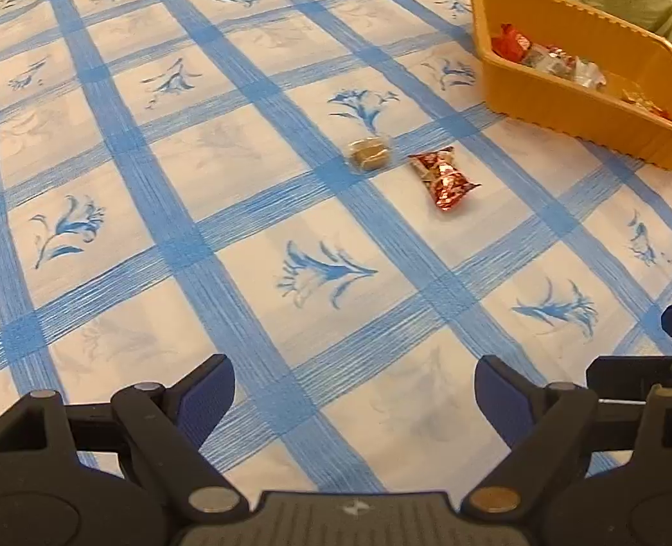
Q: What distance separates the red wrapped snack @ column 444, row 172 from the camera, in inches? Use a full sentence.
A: From where the picture was taken, the red wrapped snack @ column 444, row 172 is about 12.7in away.
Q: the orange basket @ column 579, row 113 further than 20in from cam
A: No
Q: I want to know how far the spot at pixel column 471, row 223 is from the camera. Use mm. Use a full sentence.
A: The spot at pixel column 471, row 223 appears at a camera distance of 320mm.
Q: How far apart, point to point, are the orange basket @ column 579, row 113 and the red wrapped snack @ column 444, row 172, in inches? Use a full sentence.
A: The vector from the orange basket @ column 579, row 113 to the red wrapped snack @ column 444, row 172 has a length of 6.1in.
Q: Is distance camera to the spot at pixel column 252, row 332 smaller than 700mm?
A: Yes
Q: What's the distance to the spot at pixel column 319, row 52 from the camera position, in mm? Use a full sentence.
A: The spot at pixel column 319, row 52 appears at a camera distance of 413mm.
